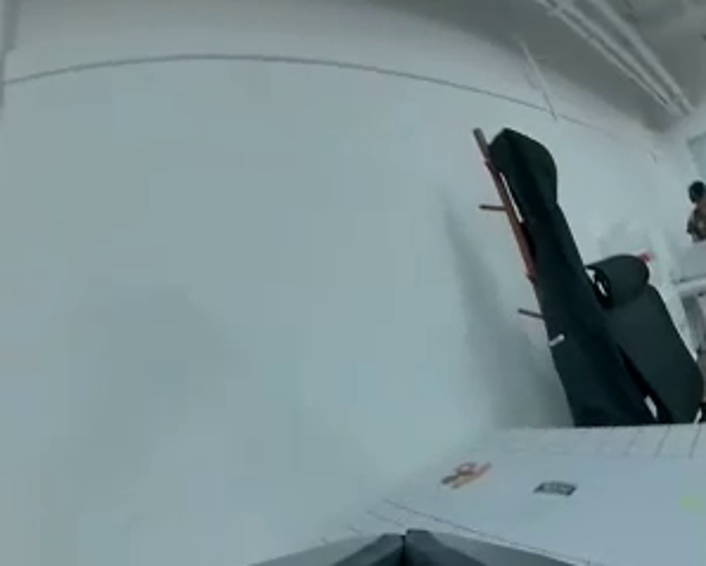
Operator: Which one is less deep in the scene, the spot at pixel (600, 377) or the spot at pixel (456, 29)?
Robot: The spot at pixel (600, 377)
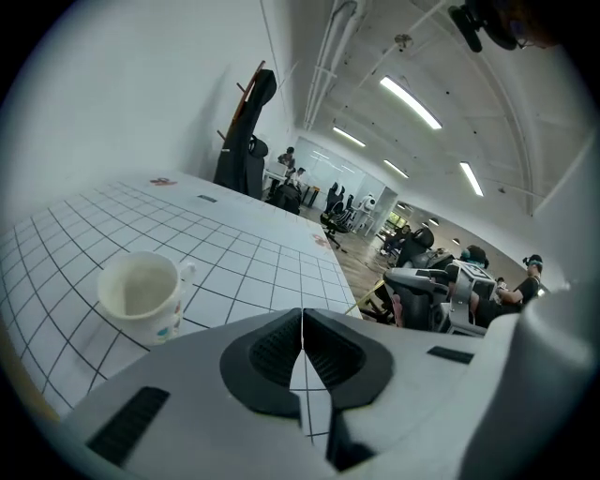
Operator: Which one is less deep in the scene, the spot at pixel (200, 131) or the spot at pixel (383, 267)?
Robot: The spot at pixel (200, 131)
